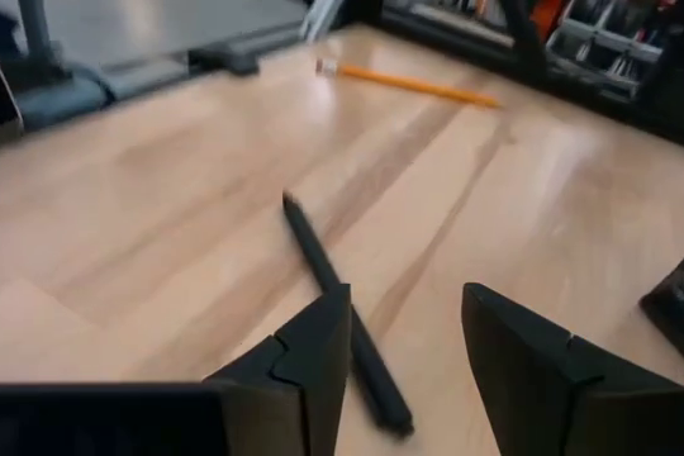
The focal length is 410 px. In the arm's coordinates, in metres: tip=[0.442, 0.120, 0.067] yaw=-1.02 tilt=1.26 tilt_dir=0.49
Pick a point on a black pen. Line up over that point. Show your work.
Black pen: at (381, 394)
Going straight down, the gripper lands at: (358, 422)
Offset right in the picture: about 0.009 m
Offset up in the picture: about 0.010 m
Picture right, in the arm's axes = (cos(yaw), sin(yaw)) = (cos(-1.02), sin(-1.02)) = (0.523, -0.852)
Picture up, in the arm's axes = (-sin(yaw), cos(yaw)) = (0.852, 0.523)
Move = offset right * picture right + offset up * picture up = 0.009 * (0.523, -0.852) + 0.010 * (0.852, 0.523) = (0.013, -0.002) m
Target = tip + move = (0.442, 0.120) + (0.013, -0.002) = (0.455, 0.118) m
Distance to move = sqrt(0.013^2 + (-0.002)^2) = 0.013 m
Lined up to begin with (within 0.02 m)? 0.013 < 0.02, so yes
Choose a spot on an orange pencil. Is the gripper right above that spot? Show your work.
Orange pencil: at (328, 67)
Going straight down, the gripper lands at: (358, 422)
Offset right in the picture: about -0.037 m
Offset up in the picture: about 0.329 m
Picture right, in the arm's axes = (cos(yaw), sin(yaw)) = (cos(-1.02), sin(-1.02)) = (0.523, -0.852)
Picture up, in the arm's axes = (-sin(yaw), cos(yaw)) = (0.852, 0.523)
Move = offset right * picture right + offset up * picture up = -0.037 * (0.523, -0.852) + 0.329 * (0.852, 0.523) = (0.261, 0.204) m
Target = tip + move = (0.442, 0.120) + (0.261, 0.204) = (0.703, 0.324) m
Distance to move = sqrt(0.261^2 + 0.204^2) = 0.331 m
Lined up (within 0.02 m)? 0.331 >= 0.02, so no
